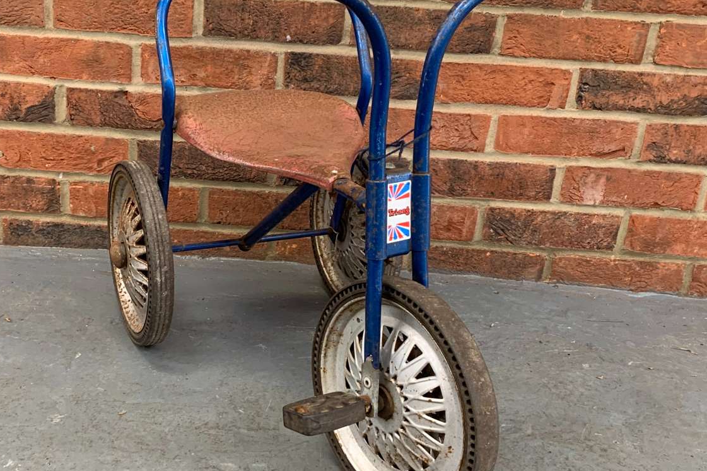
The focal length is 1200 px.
1. how far away is the red brick @ (574, 38) from the rubber tire @ (465, 382)
(A) 0.74 m
(B) 1.29 m
A
2. What's the span of the red brick @ (574, 38) along its longest direction?
(A) 0.35 m
(B) 0.21 m
B
3. Which is closer: the spoked wheel @ (413, 401), the red brick @ (574, 38)?
(A) the spoked wheel
(B) the red brick
A
4. What is the depth value of the rubber tire @ (465, 382)?
(A) 1.20 m
(B) 0.36 m
(C) 0.66 m
(D) 2.18 m
A
